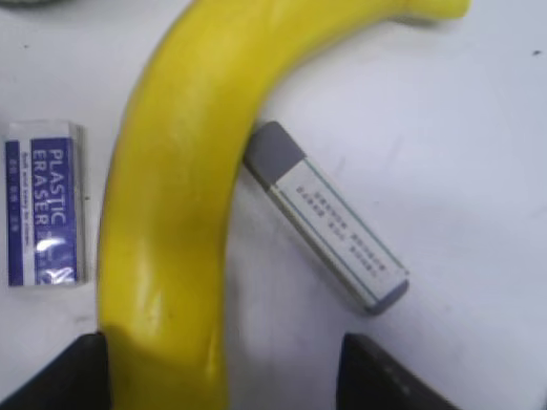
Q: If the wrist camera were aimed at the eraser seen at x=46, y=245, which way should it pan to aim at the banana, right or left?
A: right
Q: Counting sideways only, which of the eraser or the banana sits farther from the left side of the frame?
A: the banana
